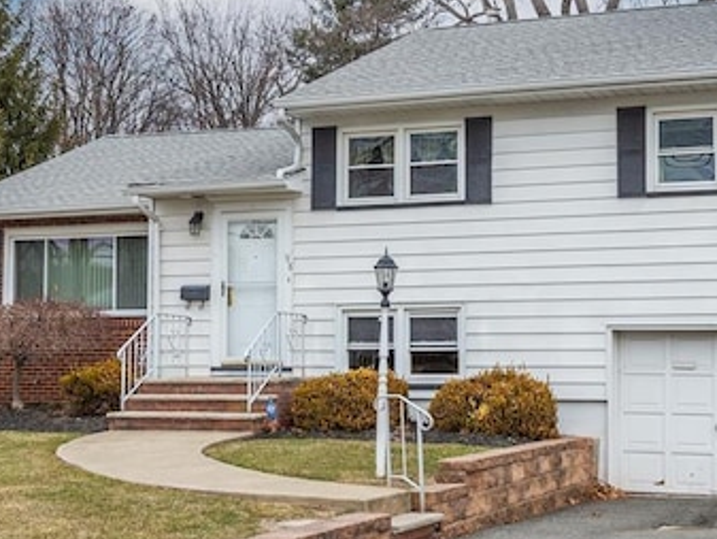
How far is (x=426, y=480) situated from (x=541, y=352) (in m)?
4.20

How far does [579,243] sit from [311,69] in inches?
827

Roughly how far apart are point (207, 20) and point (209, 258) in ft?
75.3

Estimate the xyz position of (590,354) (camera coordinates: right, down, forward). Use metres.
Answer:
(2.71, 1.00, 13.61)

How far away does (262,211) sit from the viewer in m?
15.4

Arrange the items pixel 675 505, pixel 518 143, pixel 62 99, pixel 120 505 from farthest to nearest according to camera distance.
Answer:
1. pixel 62 99
2. pixel 518 143
3. pixel 675 505
4. pixel 120 505

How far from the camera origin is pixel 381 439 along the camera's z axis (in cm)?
995

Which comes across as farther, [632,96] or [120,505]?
[632,96]

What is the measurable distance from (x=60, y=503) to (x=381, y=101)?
7.24 meters

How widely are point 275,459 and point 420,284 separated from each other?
13.3ft

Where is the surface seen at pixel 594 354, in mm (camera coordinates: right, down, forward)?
(2758, 995, 13593)

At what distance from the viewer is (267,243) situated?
15494 millimetres

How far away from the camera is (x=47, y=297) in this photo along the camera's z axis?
692 inches

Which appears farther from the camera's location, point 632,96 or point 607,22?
point 607,22

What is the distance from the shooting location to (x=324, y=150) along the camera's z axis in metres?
15.1

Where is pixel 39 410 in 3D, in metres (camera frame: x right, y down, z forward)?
(-4.38, 1.94, 16.70)

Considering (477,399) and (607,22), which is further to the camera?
(607,22)

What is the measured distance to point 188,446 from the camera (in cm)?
1210

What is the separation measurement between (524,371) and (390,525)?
590 cm

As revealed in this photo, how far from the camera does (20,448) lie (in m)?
12.2

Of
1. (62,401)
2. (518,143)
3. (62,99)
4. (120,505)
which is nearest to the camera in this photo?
(120,505)

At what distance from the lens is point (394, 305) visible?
1461 cm

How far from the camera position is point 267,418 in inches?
533
